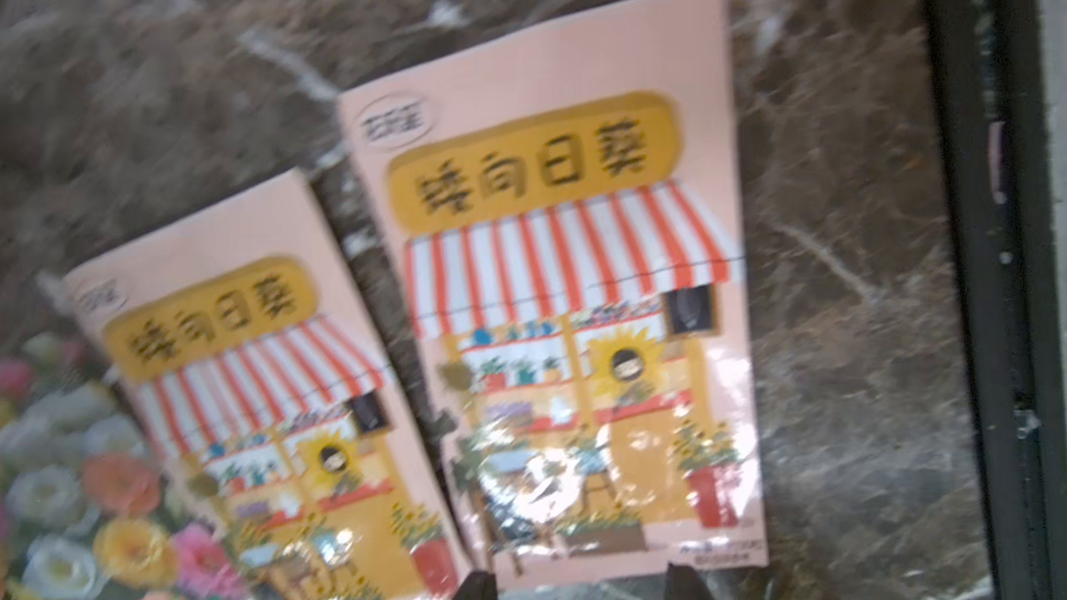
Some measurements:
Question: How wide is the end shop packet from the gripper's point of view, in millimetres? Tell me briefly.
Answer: 108 mm, roughly.

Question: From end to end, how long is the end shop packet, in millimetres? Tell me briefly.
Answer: 178 mm.

